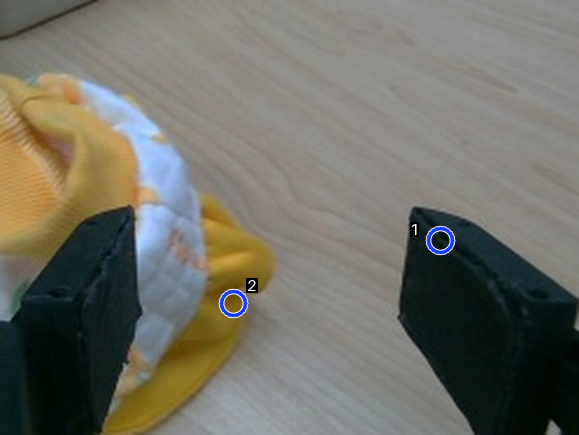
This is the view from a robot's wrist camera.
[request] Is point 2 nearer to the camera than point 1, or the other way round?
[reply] point 1
